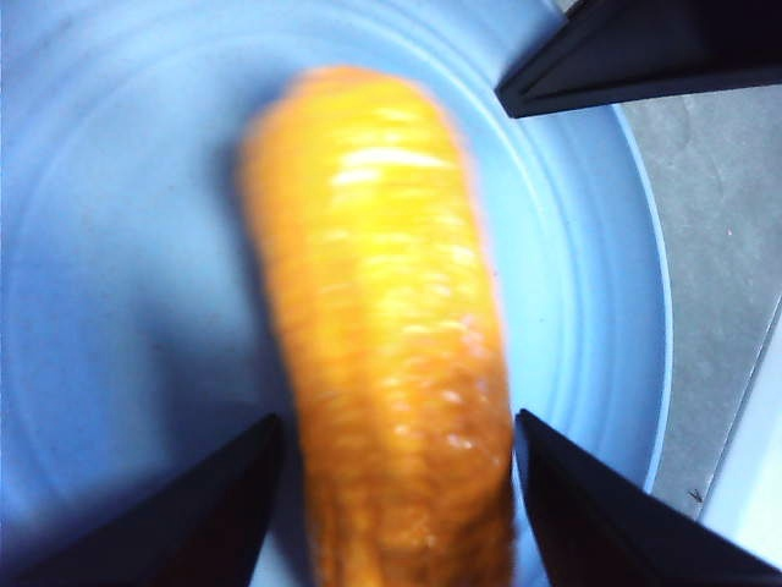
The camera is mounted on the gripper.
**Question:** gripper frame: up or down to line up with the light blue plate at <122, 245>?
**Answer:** up

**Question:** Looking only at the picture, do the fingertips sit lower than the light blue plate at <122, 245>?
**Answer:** yes

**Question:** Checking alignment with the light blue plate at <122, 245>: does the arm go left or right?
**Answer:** left

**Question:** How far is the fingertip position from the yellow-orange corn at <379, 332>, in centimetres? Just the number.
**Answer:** 2.7

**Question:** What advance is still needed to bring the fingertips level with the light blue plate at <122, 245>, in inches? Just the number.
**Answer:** 1.0

